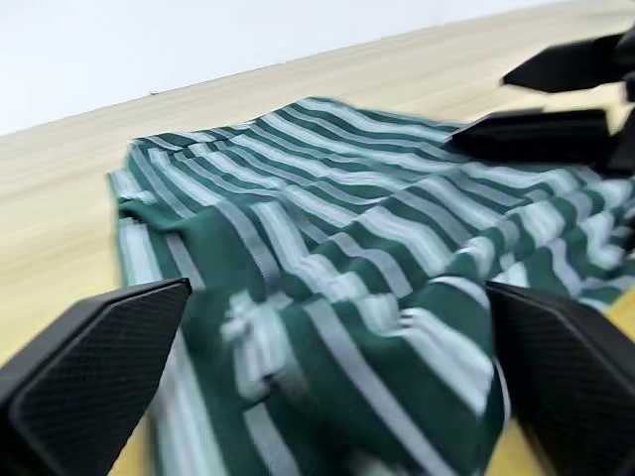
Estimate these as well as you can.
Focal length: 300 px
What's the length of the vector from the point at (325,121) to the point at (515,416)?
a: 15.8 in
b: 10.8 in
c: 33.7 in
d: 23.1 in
b
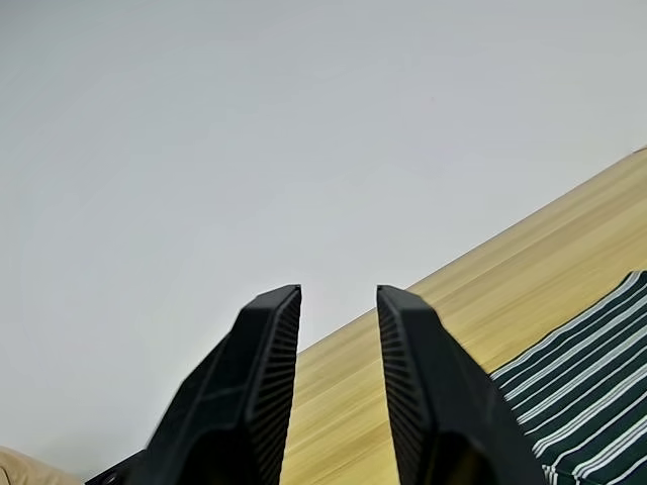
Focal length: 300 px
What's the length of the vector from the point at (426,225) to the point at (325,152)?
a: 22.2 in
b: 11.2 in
b
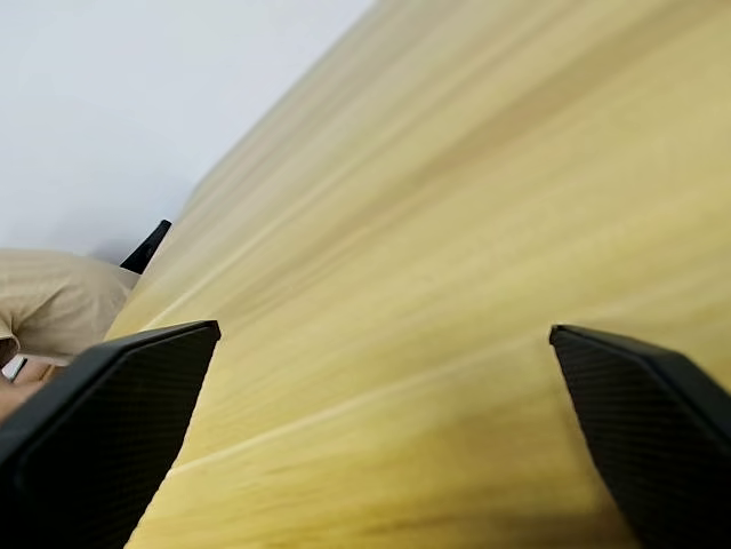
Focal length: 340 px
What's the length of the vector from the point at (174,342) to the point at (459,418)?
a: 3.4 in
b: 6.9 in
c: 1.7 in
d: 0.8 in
a
